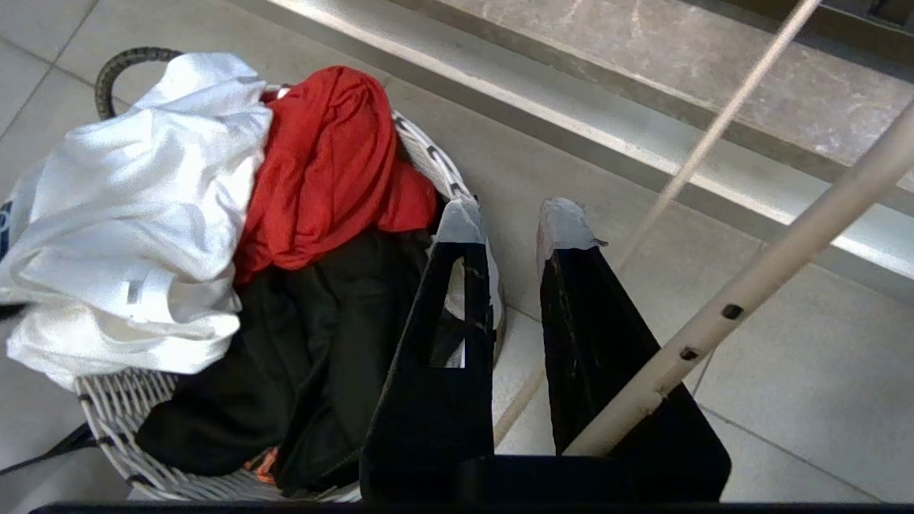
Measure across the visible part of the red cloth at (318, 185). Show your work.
Actual size ≈ 12.6 cm
Endpoints: (288, 92), (338, 245)
Size in pixels = √((338 − 288)² + (245 − 92)²) = 161 px
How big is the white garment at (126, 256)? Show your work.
Actual size ≈ 30.6 cm
Endpoints: (54, 380), (241, 61)
Size in pixels = √((241 − 54)² + (380 − 61)²) = 370 px
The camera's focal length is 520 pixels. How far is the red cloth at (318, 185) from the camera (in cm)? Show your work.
Depth = focal length × actual size / size in pixels = 520 × 12.6 / 161 = 40.7 cm
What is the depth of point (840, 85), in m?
0.429
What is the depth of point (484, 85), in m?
0.699
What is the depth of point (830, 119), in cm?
42.7
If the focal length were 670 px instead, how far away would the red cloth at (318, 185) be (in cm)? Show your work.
Depth = focal length × actual size / size in pixels = 670 × 12.6 / 161 = 52.4 cm
